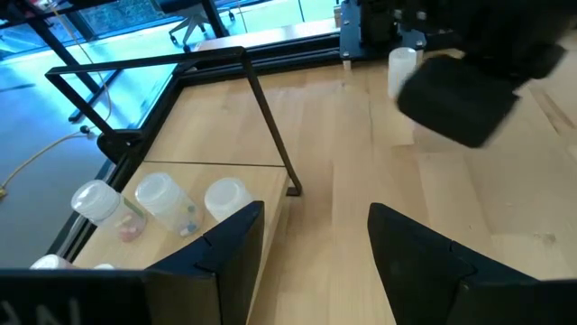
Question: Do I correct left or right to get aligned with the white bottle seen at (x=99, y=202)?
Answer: left

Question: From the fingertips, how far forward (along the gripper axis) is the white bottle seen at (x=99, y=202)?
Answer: 13.2 centimeters

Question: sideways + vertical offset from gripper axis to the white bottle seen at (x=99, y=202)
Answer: 18.0 centimeters to the left; 6.3 centimeters down

